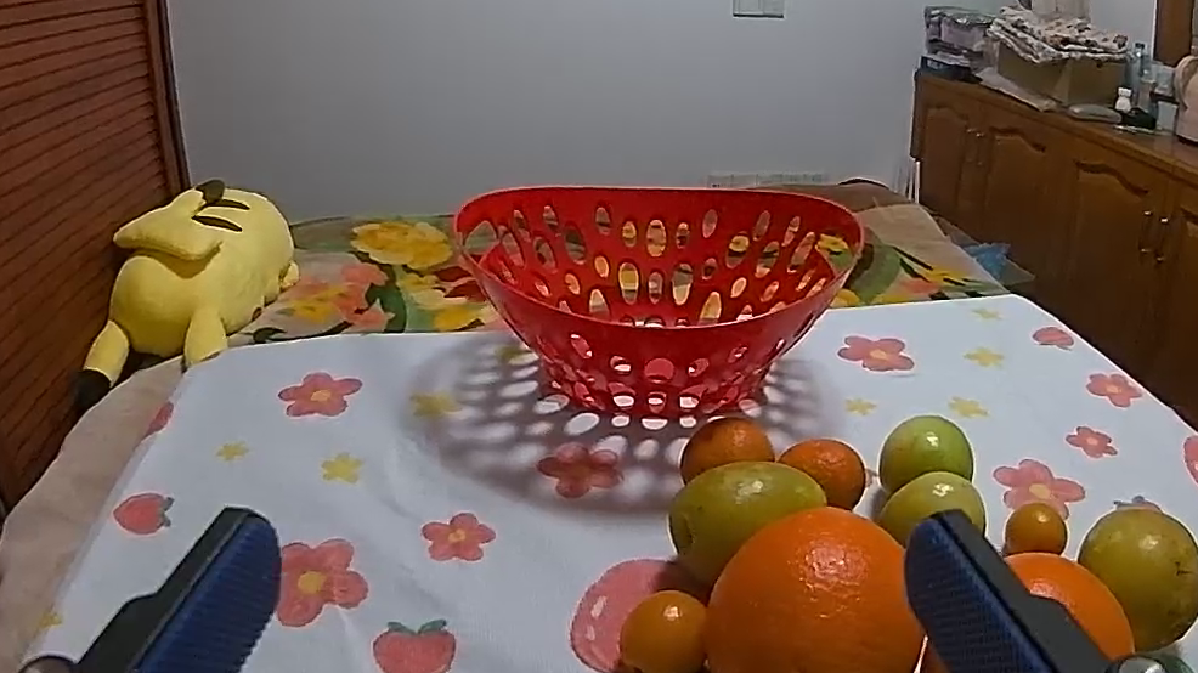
Query: If the yellow plush toy gets towed away from the middle of the image, which side goes last, left or right?
Result: Right
Query: Swinging the camera left or right would put the white cloth at (383, 465) closer to the centre of view. Which is it?
Result: Left
Query: Placing a thin print of this photo face up on a lightbox and looking down, which side would the yellow plush toy appear on: left or right?
Result: Left
Query: Between saying the cluttered sideboard at (1150, 209) is on the photo's right and saying it is on the photo's left, which is accurate, the second or the first?
Result: The first
